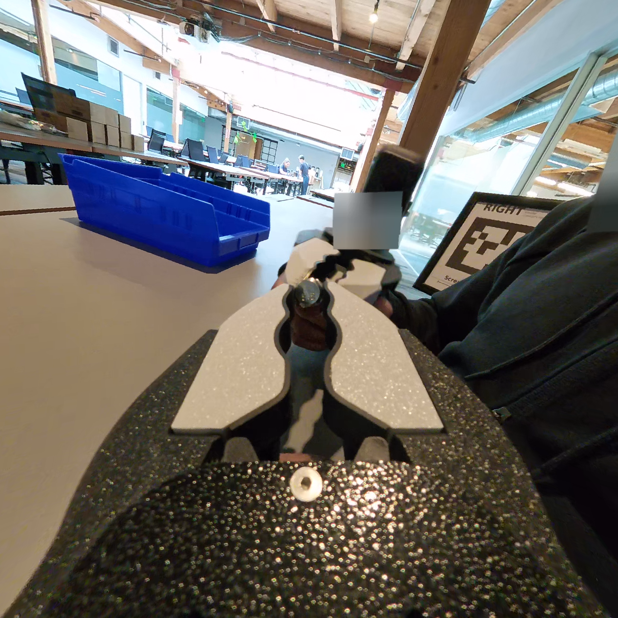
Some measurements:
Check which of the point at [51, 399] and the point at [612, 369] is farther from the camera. the point at [51, 399]
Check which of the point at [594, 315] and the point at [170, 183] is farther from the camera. the point at [170, 183]
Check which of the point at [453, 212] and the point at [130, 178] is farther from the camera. the point at [453, 212]
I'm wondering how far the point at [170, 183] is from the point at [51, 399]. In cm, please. about 57.4 centimetres
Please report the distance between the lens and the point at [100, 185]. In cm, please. about 41.4 centimetres
